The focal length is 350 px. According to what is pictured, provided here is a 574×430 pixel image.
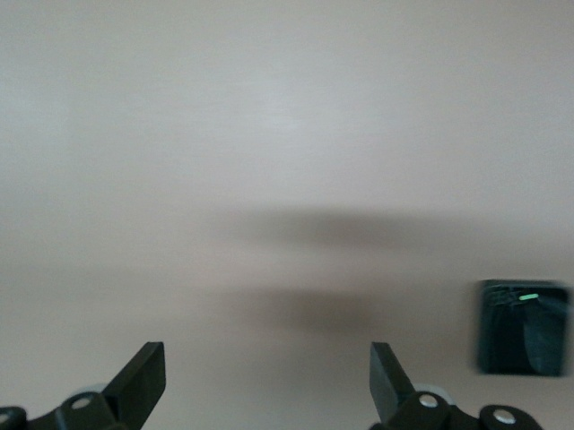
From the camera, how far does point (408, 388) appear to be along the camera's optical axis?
11.5cm

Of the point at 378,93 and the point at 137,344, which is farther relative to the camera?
the point at 137,344

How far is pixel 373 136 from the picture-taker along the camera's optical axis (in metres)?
0.292

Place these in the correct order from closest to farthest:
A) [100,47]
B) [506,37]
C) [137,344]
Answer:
[506,37], [100,47], [137,344]

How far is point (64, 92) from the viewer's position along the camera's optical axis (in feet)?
1.016

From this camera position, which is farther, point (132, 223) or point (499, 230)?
point (132, 223)

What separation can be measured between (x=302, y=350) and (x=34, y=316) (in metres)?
0.272

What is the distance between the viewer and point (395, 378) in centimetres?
11.8

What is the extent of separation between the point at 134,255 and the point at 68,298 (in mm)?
85

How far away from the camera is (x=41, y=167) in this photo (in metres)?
0.323

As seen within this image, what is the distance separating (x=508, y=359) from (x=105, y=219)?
38.3 cm

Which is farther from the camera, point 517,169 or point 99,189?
point 99,189

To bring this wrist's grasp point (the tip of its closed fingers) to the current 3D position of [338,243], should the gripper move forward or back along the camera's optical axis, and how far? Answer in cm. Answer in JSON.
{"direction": "forward", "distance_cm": 14.4}

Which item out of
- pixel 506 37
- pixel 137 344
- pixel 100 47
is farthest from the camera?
pixel 137 344

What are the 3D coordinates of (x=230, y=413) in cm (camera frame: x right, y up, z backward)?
(-6.0, -19.5, -34.5)

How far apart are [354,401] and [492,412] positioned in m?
0.263

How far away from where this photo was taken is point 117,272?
13.09 inches

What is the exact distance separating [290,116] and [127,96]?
14.6cm

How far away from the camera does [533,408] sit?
0.315m

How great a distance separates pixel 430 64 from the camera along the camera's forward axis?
0.279 m

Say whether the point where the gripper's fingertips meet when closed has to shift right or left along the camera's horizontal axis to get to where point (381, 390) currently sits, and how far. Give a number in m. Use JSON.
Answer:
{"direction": "right", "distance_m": 0.045}

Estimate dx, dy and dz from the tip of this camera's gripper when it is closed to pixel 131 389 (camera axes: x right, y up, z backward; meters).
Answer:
(-0.044, 0.003, 0.046)

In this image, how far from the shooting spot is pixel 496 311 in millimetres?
294

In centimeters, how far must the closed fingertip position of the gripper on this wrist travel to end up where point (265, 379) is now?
19.6

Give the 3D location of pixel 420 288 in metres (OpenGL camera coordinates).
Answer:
(0.116, -0.062, -0.308)

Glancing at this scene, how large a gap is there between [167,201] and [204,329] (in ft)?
0.417

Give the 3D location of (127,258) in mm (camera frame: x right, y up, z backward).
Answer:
(-154, -38, -329)
